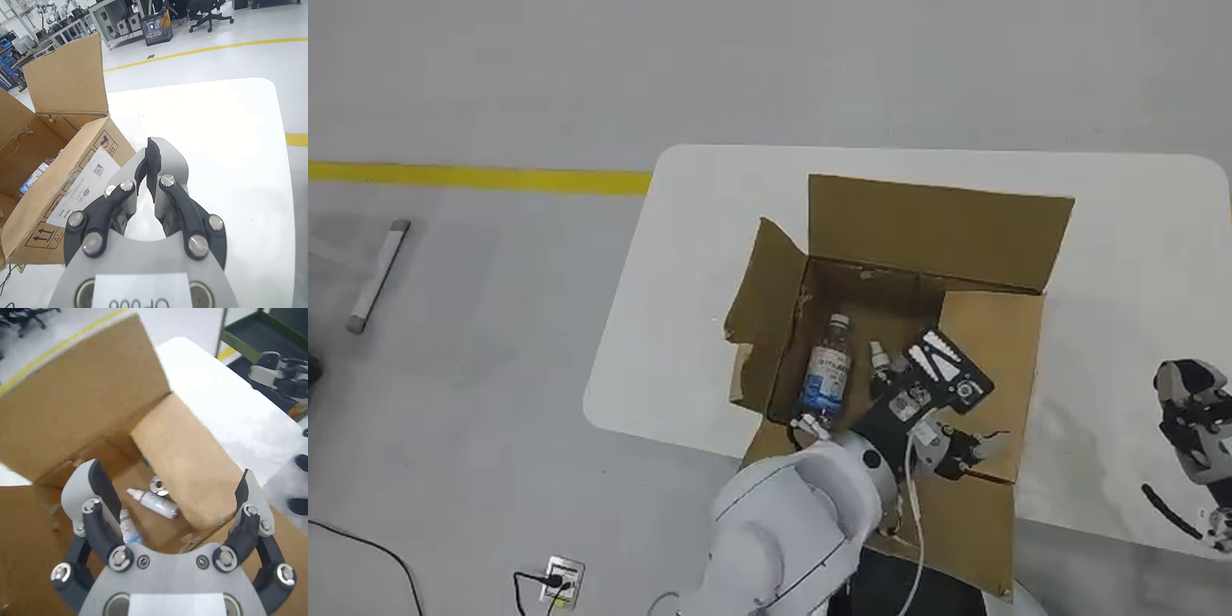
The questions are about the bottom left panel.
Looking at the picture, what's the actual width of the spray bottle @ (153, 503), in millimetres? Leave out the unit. 38
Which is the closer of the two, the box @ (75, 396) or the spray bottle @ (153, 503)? box
